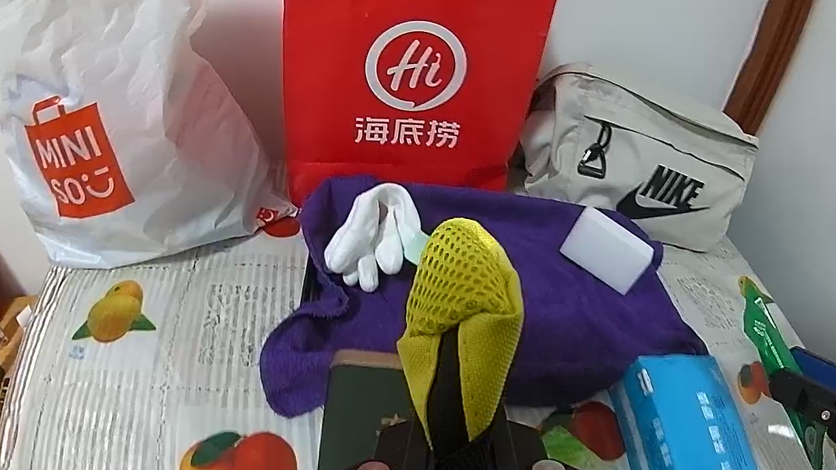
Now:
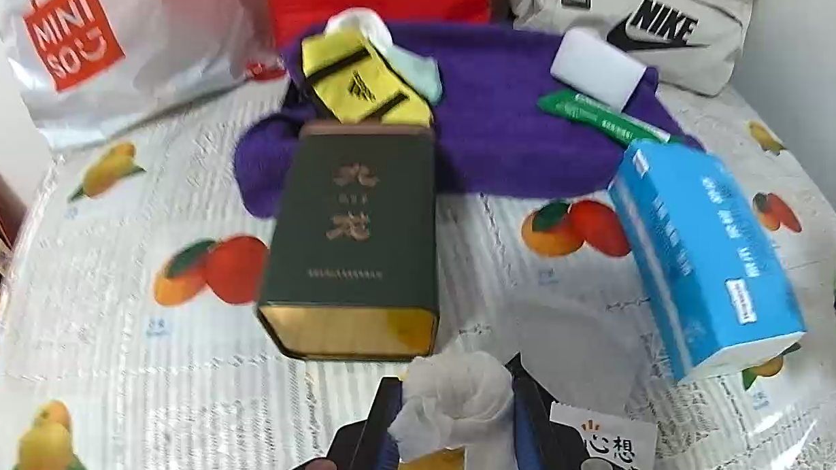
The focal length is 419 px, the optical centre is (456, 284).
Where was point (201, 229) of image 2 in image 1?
[223, 417]
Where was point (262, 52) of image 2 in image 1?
[273, 195]
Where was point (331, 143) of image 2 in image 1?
[365, 376]
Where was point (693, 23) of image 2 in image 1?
[699, 186]
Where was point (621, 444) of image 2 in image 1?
out of view
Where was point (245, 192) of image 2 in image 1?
[270, 392]
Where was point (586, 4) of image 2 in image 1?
[601, 172]
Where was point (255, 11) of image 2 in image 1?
[269, 148]
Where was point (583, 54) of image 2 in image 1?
[595, 234]
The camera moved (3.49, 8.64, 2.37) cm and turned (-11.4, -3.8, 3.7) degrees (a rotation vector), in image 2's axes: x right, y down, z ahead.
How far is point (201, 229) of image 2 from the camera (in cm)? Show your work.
Match in image 1: (223, 417)
Lens distortion: too large to triangulate
Depth by eye ≈ 24.4 cm
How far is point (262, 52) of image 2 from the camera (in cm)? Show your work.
Match in image 1: (273, 195)
Lens distortion: too large to triangulate
Depth by eye ≈ 35.2 cm
